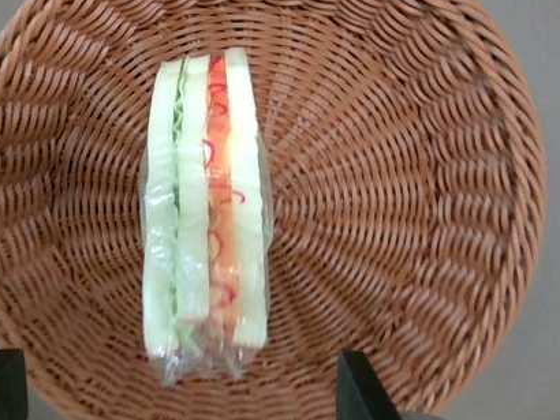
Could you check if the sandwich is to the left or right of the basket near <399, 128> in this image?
Left.

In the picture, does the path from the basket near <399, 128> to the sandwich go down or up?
Down.

